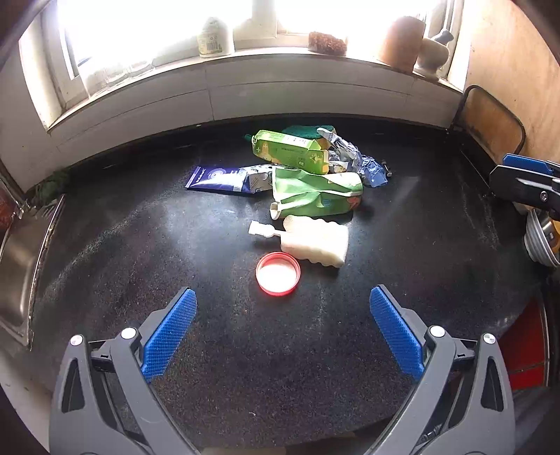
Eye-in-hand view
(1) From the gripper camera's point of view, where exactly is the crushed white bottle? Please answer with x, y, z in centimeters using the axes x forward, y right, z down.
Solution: (24.8, 3.2, 1.7)
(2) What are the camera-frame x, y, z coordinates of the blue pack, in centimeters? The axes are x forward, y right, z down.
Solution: (32.9, -8.4, -7.5)
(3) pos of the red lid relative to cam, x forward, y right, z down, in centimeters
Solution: (24.9, -0.4, 5.5)
